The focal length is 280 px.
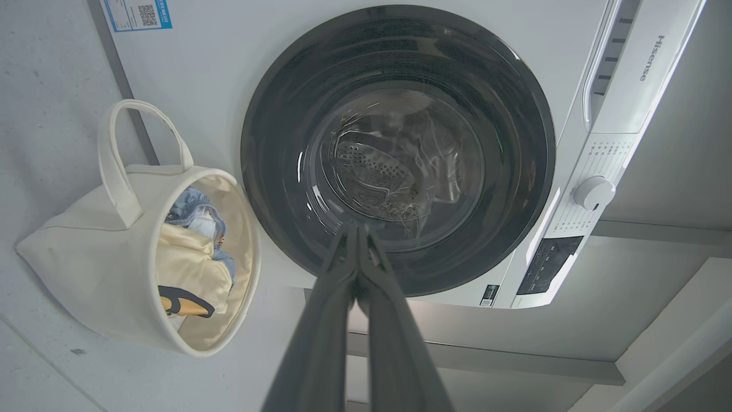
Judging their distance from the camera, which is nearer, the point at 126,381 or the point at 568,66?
the point at 568,66

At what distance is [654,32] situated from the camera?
32.0cm

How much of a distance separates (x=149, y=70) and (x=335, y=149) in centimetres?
31.9

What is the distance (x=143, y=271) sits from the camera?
0.312 metres

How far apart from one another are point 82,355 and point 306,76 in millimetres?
592

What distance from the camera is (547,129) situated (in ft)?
1.190

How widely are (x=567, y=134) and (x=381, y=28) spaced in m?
0.304

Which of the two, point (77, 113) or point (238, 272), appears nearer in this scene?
point (77, 113)

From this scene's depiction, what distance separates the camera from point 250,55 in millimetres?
400

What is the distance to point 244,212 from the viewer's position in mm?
552

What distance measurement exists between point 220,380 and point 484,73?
1113mm

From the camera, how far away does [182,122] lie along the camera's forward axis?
1.550ft

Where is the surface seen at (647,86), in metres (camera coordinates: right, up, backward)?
(0.380, 0.153, -0.353)

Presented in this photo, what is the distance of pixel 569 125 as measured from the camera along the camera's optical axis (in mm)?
394

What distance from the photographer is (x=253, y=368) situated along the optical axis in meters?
1.108

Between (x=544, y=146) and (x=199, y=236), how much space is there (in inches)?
20.43

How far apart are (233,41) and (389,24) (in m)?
0.225

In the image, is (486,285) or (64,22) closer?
(64,22)

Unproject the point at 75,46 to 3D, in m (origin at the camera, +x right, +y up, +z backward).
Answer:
(-0.430, 0.231, -0.387)

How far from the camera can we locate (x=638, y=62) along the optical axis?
1.116 ft

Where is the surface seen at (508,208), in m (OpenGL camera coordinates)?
(0.225, -0.012, -0.434)
